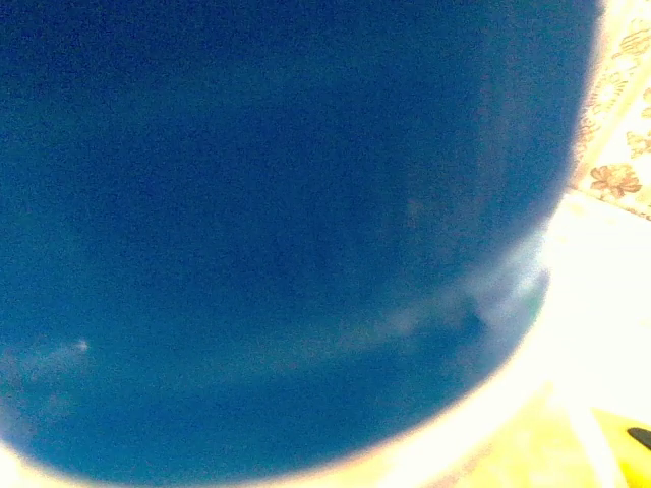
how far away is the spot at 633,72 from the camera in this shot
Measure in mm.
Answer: Around 482 mm
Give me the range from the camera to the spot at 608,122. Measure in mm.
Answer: Around 536 mm
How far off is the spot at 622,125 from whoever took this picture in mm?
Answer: Around 529 mm
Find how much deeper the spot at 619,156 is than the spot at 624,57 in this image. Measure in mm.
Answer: Around 79 mm
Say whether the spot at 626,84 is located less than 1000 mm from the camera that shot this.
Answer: Yes
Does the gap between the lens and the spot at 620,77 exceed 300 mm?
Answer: Yes
